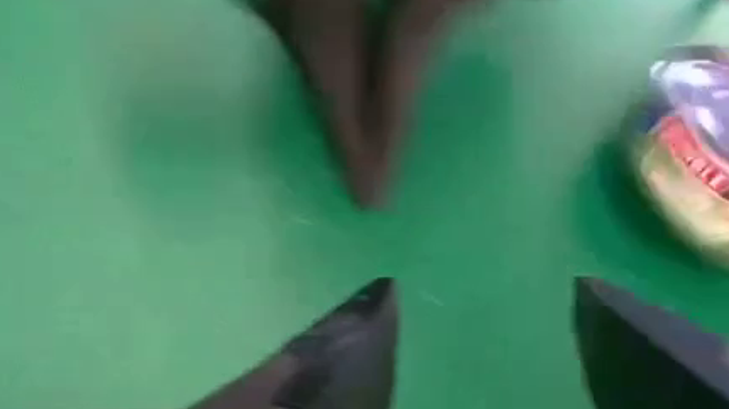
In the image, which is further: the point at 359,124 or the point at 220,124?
the point at 220,124

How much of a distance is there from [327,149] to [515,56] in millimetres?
101

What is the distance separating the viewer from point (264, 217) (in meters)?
0.194

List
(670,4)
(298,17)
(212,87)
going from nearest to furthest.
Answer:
1. (298,17)
2. (212,87)
3. (670,4)

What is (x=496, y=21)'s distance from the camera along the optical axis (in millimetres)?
252

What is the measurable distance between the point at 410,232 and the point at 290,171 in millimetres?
48

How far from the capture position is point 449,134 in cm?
22.0

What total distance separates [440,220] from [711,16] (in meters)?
0.208

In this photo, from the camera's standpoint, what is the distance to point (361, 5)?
162 mm

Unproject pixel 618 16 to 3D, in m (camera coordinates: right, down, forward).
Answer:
(0.130, -0.097, 0.265)

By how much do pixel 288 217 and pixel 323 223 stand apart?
0.040 feet

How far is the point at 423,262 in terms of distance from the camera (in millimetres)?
194

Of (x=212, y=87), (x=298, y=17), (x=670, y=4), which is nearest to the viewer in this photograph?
(x=298, y=17)

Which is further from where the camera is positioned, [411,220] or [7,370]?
[411,220]

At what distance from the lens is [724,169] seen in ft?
0.509

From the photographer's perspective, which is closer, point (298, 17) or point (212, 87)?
point (298, 17)

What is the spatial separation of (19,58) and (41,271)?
3.26 inches

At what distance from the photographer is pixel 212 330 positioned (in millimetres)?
175

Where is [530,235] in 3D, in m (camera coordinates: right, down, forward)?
(0.064, 0.012, 0.204)

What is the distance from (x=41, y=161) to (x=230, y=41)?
8.0cm

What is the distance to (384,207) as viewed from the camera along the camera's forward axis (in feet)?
0.661

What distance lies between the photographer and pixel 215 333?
0.573 feet

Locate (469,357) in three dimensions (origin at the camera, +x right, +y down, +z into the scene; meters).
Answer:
(0.035, 0.051, 0.180)
